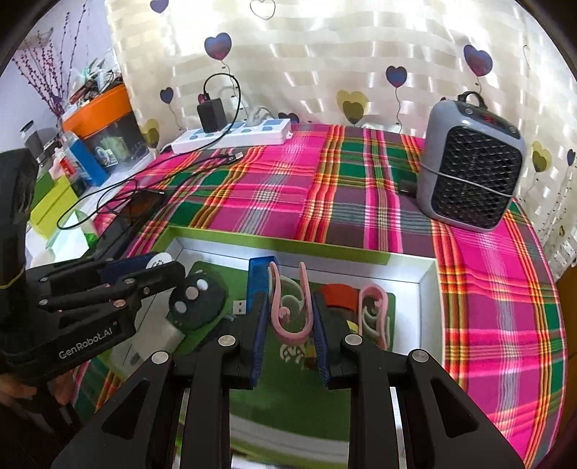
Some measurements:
I want to know how far the surface at 127,87 is from the camera. In inches, please. Return JSON. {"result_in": 11.6}
How far does the camera sit from the surface at 185,289 (inches)? Return JSON. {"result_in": 6.3}
Tell me which of the surface at 415,289 and the surface at 428,198 is more distant from the lens. Return JSON. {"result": "surface at 428,198"}
How far from the camera would you say the surface at 410,106 is (inches)? Return JSON. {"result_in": 12.5}
Estimate the camera's range to the surface at 449,313. In inches, please. Return JSON. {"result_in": 5.6}
Estimate depth: the surface at 416,323. In inches, please. Return JSON. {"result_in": 5.6}
